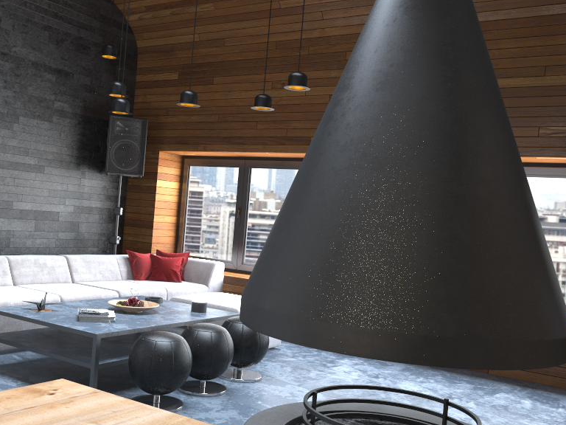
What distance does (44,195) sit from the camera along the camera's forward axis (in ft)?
23.8

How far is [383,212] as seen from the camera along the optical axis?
6.77 ft

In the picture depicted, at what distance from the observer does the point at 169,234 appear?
27.5 ft

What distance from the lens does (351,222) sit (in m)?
2.09

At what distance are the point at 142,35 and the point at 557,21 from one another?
15.9 ft

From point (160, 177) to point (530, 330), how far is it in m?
6.61

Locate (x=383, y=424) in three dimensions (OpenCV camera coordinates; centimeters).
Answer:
(43, 91, 284)

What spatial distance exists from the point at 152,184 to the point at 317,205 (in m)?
6.19

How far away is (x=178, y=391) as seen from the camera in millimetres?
4447

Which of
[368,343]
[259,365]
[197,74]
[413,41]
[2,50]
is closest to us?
[368,343]

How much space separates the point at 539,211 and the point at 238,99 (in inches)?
135

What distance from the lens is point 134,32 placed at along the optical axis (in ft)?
27.1

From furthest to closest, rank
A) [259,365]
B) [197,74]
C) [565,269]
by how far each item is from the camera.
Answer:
[197,74] > [565,269] > [259,365]

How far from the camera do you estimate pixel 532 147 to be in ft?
19.3

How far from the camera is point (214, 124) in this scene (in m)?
7.69

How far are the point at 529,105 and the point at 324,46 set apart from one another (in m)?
2.20

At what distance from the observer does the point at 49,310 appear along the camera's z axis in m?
4.68

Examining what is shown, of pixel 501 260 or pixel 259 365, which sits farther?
pixel 259 365

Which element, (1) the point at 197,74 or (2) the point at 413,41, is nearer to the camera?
(2) the point at 413,41

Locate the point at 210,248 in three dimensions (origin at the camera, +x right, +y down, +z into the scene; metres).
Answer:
(-0.92, 0.45, 8.22)

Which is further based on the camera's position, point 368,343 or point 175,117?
point 175,117

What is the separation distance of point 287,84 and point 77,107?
249 cm

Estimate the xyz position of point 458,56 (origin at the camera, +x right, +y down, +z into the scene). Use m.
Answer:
(0.59, -0.53, 2.26)
